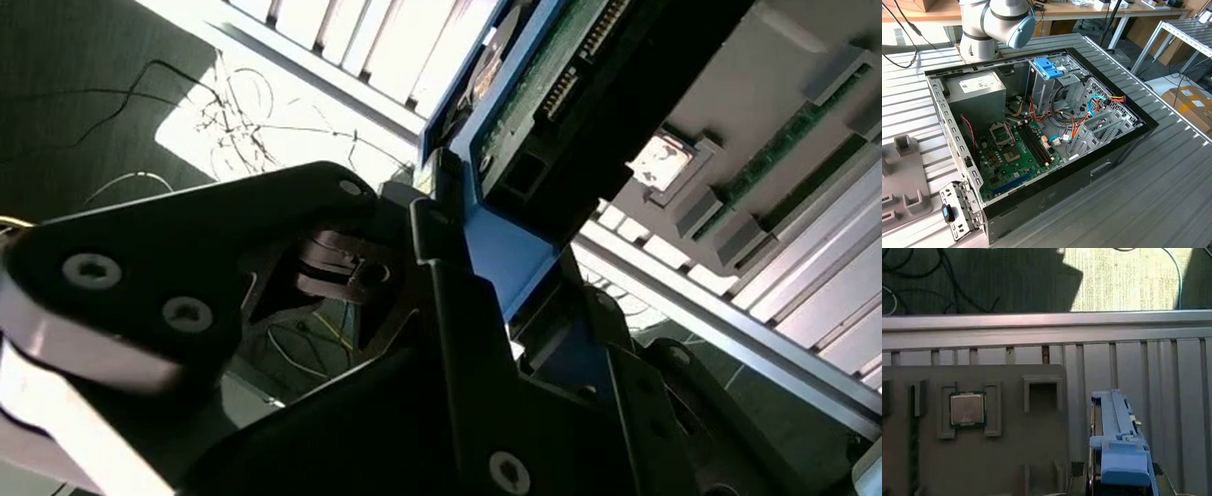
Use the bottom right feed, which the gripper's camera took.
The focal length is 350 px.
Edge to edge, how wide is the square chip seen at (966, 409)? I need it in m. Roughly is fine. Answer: approximately 0.03 metres
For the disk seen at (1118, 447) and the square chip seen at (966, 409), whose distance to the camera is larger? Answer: the square chip
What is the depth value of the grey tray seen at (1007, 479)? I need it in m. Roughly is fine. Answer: approximately 0.37 metres
